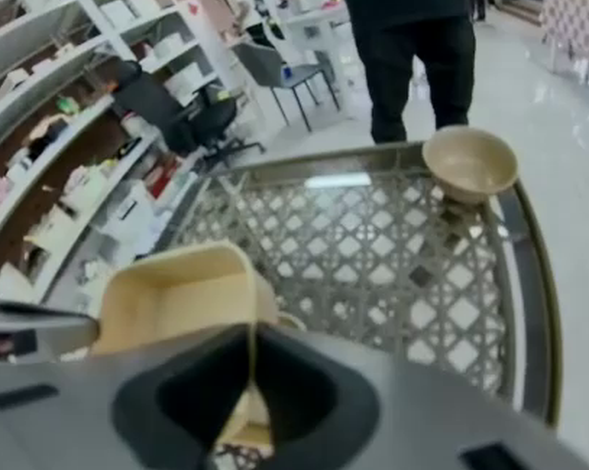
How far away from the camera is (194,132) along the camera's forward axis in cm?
125.6

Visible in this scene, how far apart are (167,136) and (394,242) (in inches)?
60.49

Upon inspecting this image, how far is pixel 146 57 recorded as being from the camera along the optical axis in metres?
1.254

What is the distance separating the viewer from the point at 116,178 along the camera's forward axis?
112.1 cm

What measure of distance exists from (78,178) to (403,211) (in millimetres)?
1575

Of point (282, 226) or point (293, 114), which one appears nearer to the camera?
point (282, 226)

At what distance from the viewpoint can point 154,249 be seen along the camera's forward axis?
39.4cm

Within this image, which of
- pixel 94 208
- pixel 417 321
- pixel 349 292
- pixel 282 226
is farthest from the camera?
pixel 94 208

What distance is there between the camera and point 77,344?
0.107 m

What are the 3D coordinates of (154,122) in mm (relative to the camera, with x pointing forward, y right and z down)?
(1120, -904, -744)

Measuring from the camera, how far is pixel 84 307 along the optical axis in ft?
3.424

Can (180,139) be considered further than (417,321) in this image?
Yes

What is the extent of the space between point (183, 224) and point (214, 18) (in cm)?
455.0

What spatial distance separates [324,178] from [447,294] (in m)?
0.242

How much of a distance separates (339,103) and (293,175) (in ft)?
5.614

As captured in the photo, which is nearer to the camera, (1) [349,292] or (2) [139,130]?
(1) [349,292]

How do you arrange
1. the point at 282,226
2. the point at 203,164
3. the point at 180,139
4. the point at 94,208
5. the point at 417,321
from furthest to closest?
the point at 203,164 > the point at 180,139 > the point at 94,208 > the point at 282,226 > the point at 417,321

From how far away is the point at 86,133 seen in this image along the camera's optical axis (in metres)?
1.279

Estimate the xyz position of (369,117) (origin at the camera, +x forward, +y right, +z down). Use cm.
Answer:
(146.3, 57.8, -84.5)

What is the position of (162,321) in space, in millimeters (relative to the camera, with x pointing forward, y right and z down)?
(159, -110, 78)

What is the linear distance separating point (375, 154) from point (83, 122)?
5.294 feet

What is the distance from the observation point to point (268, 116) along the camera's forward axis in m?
2.034

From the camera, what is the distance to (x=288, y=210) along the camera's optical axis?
0.349 m
